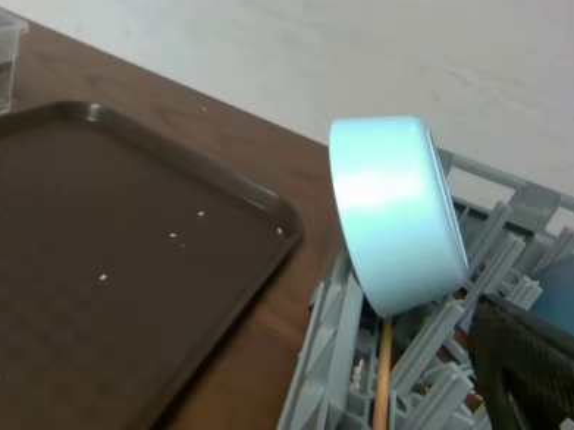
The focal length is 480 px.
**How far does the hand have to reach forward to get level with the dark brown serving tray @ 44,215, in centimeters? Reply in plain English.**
25 centimetres in the pointing direction.

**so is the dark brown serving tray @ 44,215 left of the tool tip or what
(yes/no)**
Yes.

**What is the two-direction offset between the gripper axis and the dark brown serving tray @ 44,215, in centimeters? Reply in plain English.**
The gripper should go 15 centimetres to the left and 12 centimetres down.

